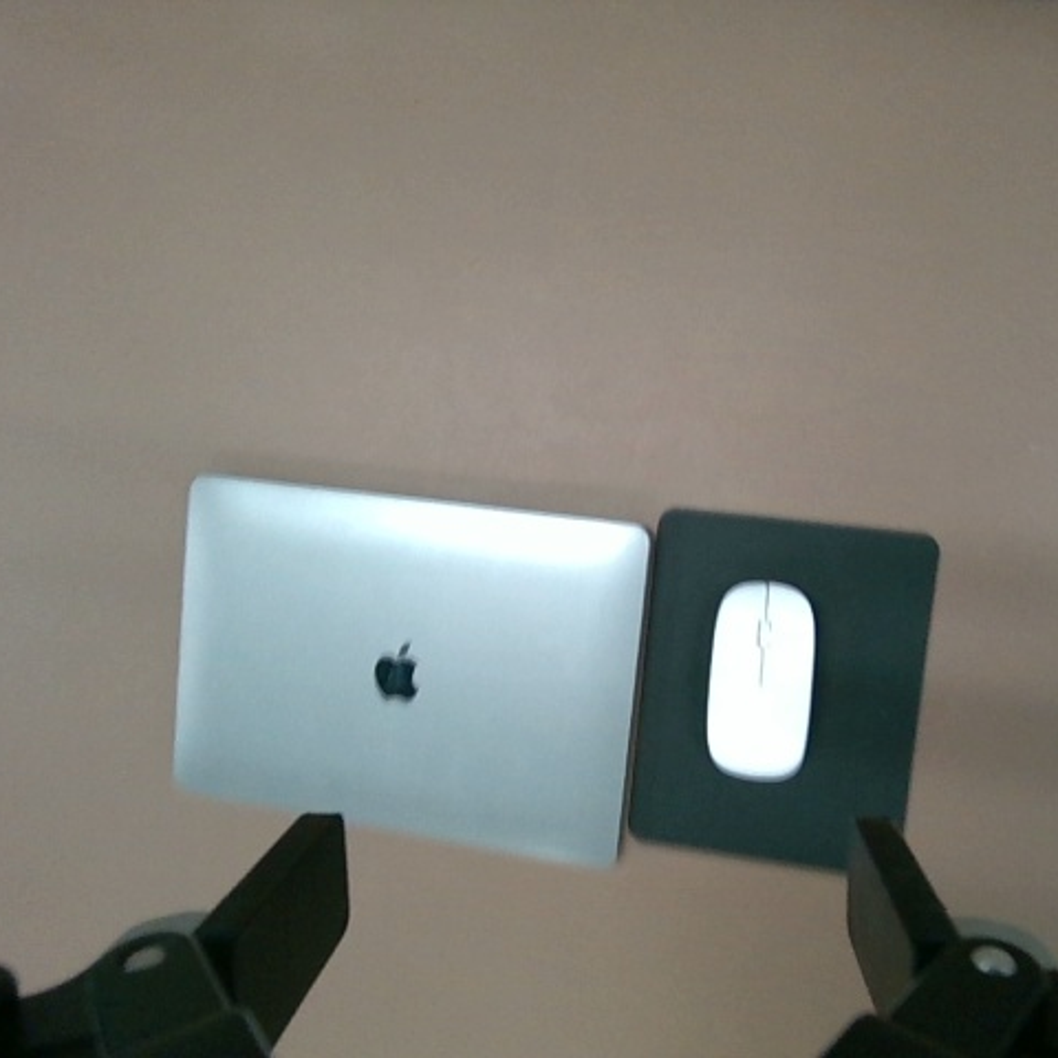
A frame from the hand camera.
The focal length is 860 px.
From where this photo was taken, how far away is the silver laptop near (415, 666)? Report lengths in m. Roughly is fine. about 0.53 m
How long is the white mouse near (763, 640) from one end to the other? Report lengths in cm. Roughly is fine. about 12 cm
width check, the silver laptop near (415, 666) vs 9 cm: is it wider yes
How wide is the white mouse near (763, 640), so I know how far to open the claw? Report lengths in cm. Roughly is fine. about 6 cm
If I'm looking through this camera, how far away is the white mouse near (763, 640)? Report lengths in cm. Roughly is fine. about 50 cm
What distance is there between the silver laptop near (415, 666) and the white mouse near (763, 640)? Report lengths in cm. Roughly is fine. about 22 cm
